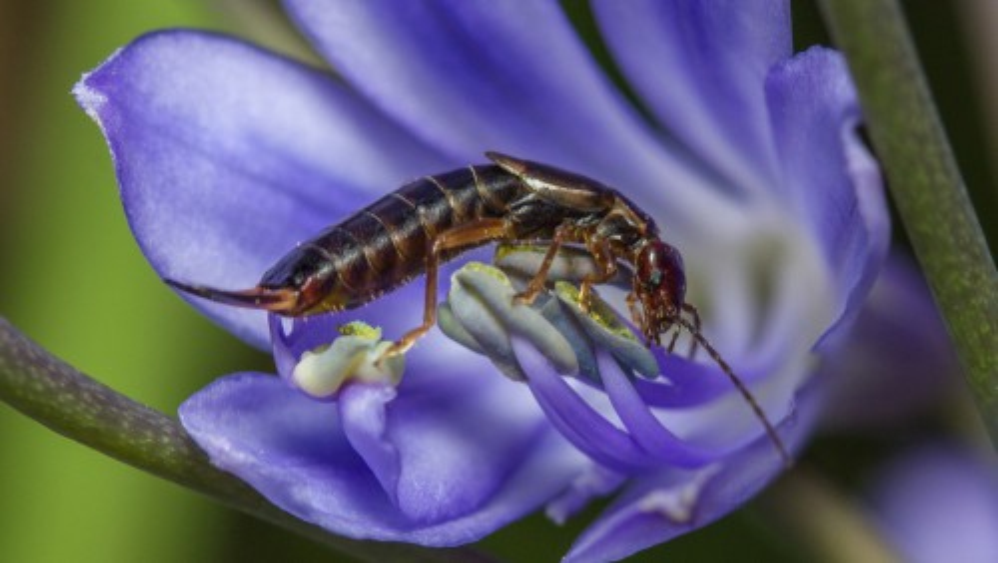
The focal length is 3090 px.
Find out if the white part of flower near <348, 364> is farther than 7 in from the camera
no
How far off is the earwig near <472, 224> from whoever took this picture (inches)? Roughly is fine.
~3 in
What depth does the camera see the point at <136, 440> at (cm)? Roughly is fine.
~7 cm
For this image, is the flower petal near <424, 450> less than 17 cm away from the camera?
yes
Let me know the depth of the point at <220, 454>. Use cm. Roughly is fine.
~7 cm
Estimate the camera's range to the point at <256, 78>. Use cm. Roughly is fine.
~9 cm
